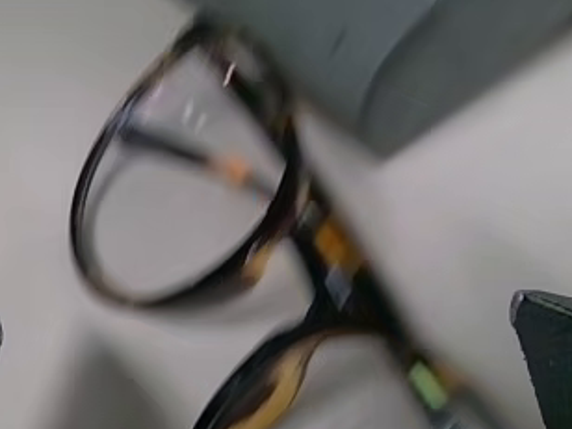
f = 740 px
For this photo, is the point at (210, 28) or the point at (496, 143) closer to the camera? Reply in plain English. When the point at (210, 28) and the point at (496, 143) are compared by distance to the camera, the closer is the point at (496, 143).
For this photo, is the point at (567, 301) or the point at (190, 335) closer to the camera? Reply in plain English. When the point at (567, 301) and the point at (190, 335) are compared by distance to the camera, the closer is the point at (567, 301).
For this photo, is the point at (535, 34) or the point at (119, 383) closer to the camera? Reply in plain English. When the point at (535, 34) and the point at (119, 383) are compared by distance to the camera, the closer is the point at (119, 383).
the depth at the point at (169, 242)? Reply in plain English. From the lens, the point at (169, 242) is about 13.6 centimeters away.
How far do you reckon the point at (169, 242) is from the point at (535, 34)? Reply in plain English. The estimated distance from the point at (535, 34) to the point at (169, 242) is 8.5 centimeters.
